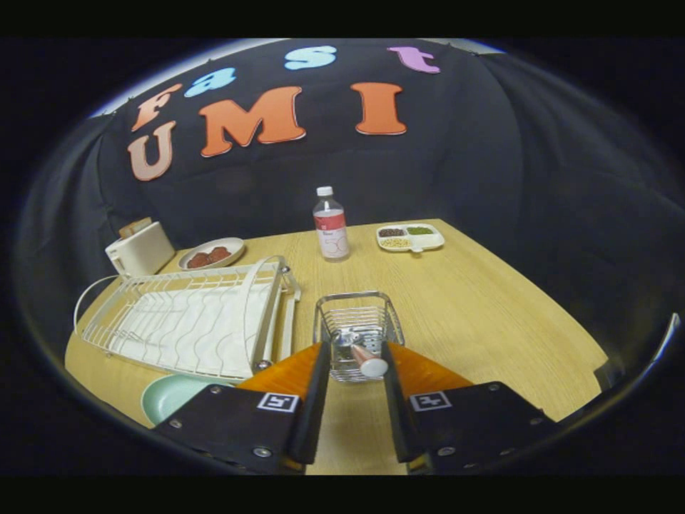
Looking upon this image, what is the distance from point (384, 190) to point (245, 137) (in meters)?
0.456

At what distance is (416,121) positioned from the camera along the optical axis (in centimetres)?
54.7

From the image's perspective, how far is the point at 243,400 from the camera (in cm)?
6.9

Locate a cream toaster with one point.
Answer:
(140,248)

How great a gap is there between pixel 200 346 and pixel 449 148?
2.687ft

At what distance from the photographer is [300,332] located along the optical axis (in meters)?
0.318

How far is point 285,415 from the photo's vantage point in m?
0.062

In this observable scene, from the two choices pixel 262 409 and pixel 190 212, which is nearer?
pixel 262 409

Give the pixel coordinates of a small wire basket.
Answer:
[377, 315]

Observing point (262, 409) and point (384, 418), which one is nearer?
point (262, 409)

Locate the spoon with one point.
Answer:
(367, 360)

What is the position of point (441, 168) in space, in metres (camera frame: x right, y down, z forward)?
(0.299, -0.316, 0.623)

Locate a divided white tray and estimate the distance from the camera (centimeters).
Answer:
(410, 237), 53.4 centimeters

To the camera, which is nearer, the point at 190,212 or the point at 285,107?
the point at 285,107

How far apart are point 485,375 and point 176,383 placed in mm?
387

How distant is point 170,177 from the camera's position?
59.0 centimetres

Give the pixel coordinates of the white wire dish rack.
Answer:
(193, 325)

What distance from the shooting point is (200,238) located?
28.13 inches

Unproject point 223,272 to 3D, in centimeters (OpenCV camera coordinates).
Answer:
(-20.9, 2.9, 37.3)

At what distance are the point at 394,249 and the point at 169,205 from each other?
30.19 inches

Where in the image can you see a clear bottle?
(331, 225)

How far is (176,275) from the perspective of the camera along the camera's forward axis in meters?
0.366

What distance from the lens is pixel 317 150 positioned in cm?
59.6
